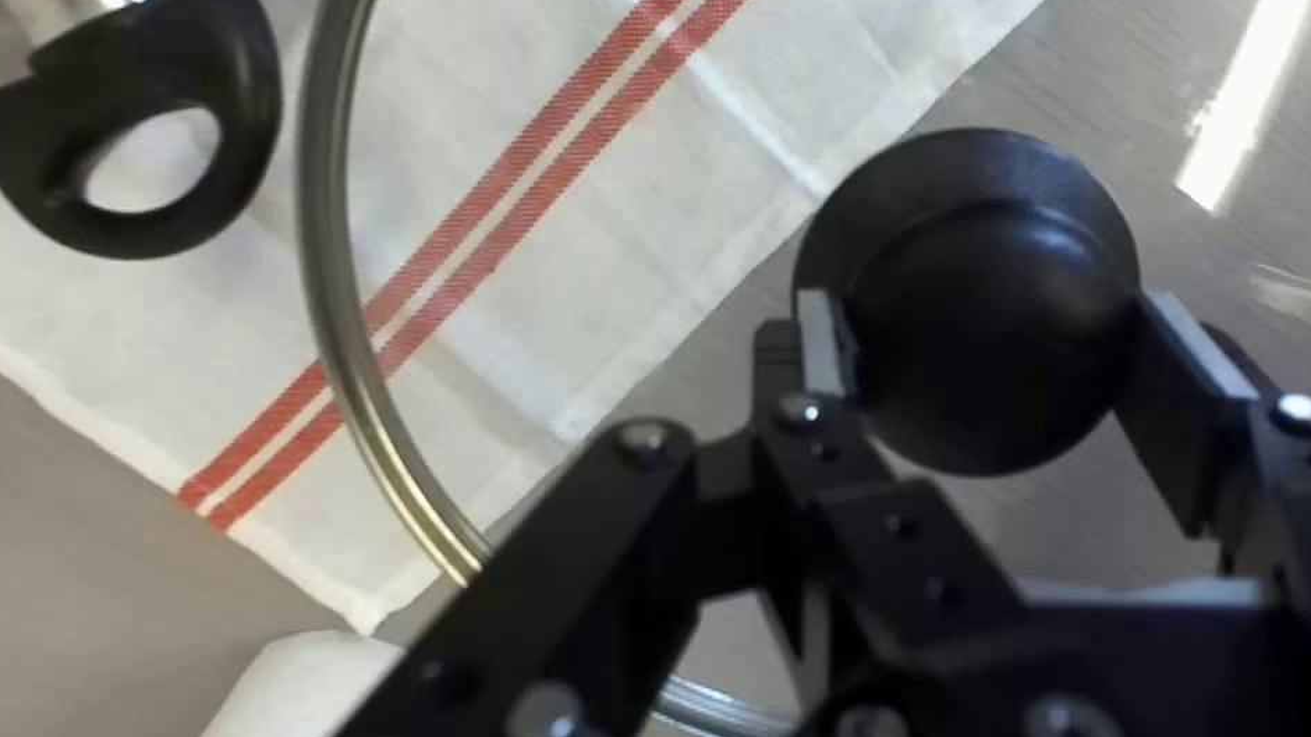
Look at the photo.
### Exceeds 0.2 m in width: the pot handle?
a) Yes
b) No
b)

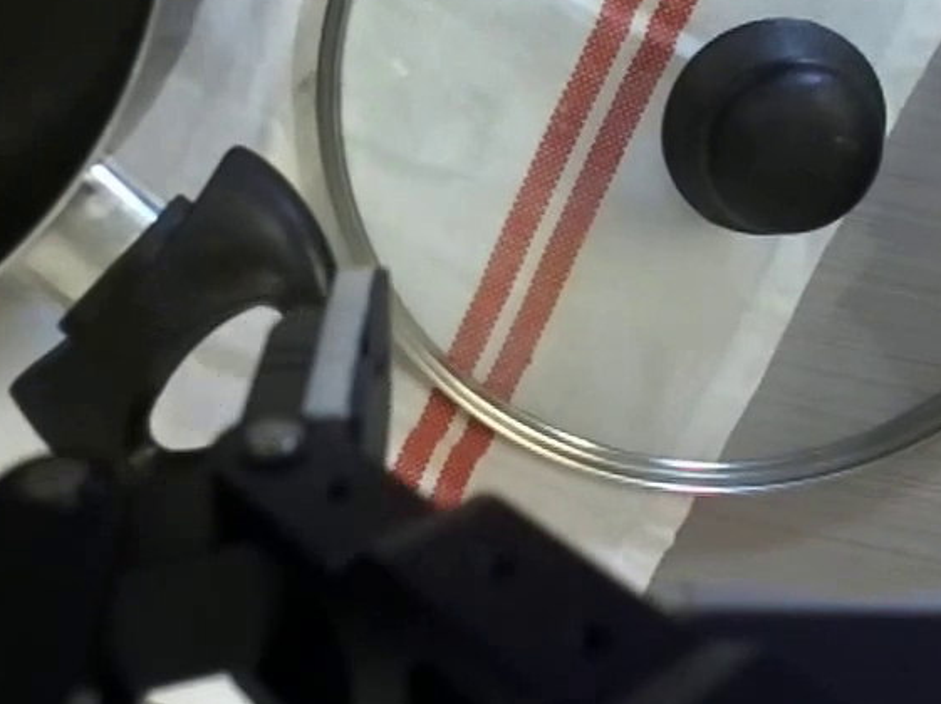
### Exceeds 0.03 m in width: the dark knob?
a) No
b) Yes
b)

